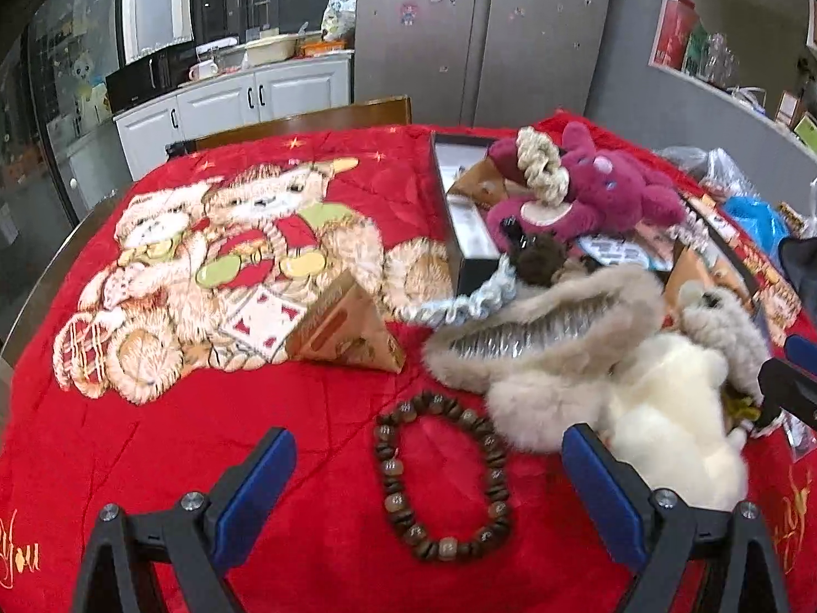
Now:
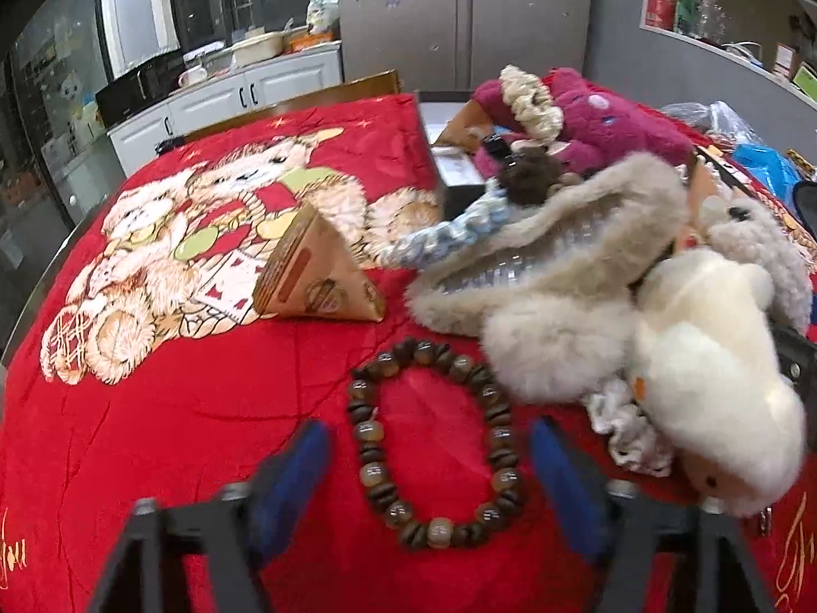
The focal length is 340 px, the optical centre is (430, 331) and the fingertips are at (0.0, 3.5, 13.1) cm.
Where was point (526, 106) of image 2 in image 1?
[538, 174]
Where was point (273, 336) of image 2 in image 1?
[303, 377]
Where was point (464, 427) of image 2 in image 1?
[467, 466]
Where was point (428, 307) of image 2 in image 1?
[442, 366]
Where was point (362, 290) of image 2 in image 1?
[387, 346]
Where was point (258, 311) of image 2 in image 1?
[289, 353]
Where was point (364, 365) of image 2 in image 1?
[387, 412]
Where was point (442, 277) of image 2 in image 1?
[455, 339]
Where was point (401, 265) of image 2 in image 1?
[420, 325]
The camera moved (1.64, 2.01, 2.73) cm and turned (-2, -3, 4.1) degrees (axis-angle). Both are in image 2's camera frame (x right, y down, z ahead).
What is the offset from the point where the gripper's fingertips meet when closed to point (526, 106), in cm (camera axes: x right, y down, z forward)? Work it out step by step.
Same point in image 1: (538, 174)
Lens distortion: too large to triangulate
Depth by eye: about 17.3 cm
Right of the camera: about 6.0 cm
Down from the camera: about -14.1 cm
From the fingertips = (right, down, depth) - fingertips = (6.0, -14.1, 17.3) - (0.0, 3.5, 13.1) = (6.0, -17.6, 4.2) cm
Between the fingers? no
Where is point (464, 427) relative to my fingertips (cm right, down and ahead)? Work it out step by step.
Same point in image 1: (467, 466)
Lens distortion: small
Without the rotation = (467, 466) rotated by (2, 3, -4.1) degrees = (494, 450)
Shift in x = 494 - 464 = 30 px
Pixels from centre = 494 - 430 = 64 px
Depth = (focal length * move right - pixels from centre * move ahead) / shift = (340 * 1.64 - 64 * 2.73) / 30 = (557.6 - 174.72) / 30 = 382.88 / 30 = 12.8 cm
Right of the camera = (x - centre x) * depth / focal length = (464 - 430) * 12.8 / 340 = 1.3 cm
Down from the camera = (y - centre y) * depth / focal length = (427 - 331) * 12.8 / 340 = 3.6 cm
From the fingertips = (right, down, depth) - fingertips = (1.3, 3.6, 12.8) - (0.0, 3.5, 13.1) = (1.3, 0.1, -0.3) cm
Between the fingers? yes
